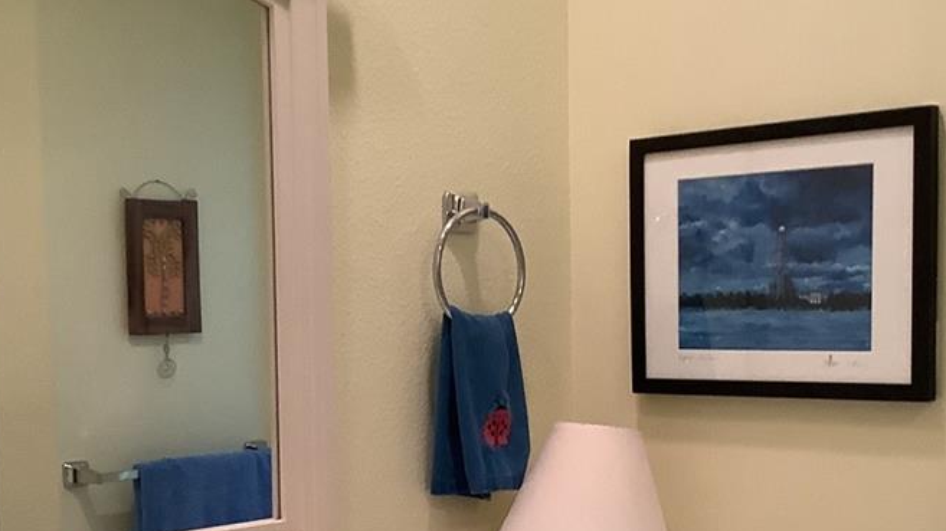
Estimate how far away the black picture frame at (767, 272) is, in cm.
174.4
